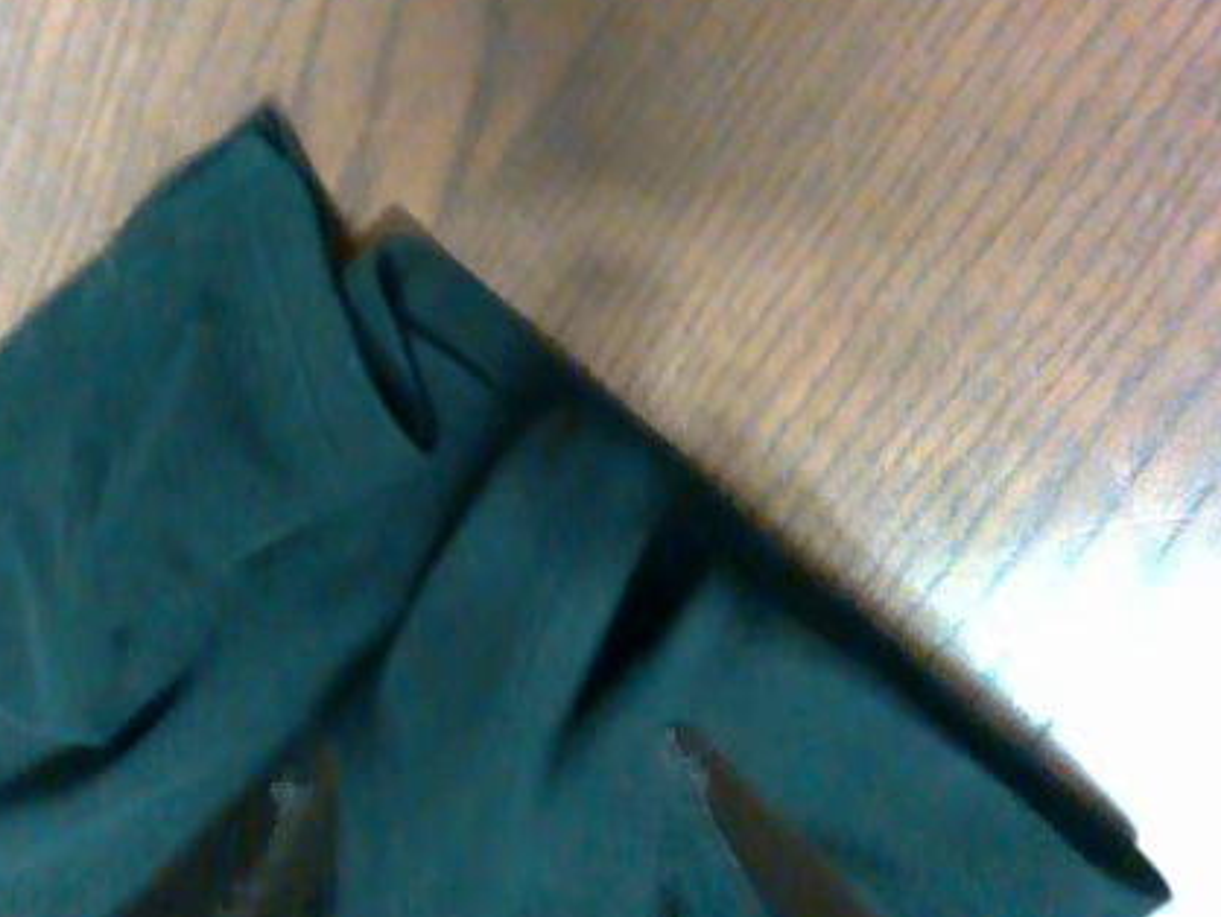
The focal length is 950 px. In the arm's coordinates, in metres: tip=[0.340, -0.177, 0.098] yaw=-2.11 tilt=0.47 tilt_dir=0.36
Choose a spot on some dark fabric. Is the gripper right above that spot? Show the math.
Dark fabric: pixel (273, 535)
Spot straight below the gripper: (692, 558)
Gap right in the picture ≈ -0.098 m
Gap up in the picture ≈ -0.003 m
Picture right, in the arm's axes = (cos(yaw), sin(yaw)) = (cos(-2.11), sin(-2.11)) = (-0.513, -0.858)
Picture up, in the arm's axes = (-sin(yaw), cos(yaw)) = (0.858, -0.513)
Move = gap right · picture right + gap up · picture up = -0.098 · (-0.513, -0.858) + (-0.003) · (0.858, -0.513) = (0.048, 0.086) m
Target = tip + move = (0.340, -0.177) + (0.048, 0.086) = (0.388, -0.091) m
Length of the move = √(0.048² + 0.086²) = 0.098 m
Lined up (within 0.02 m)? 0.098 ≥ 0.02, so no
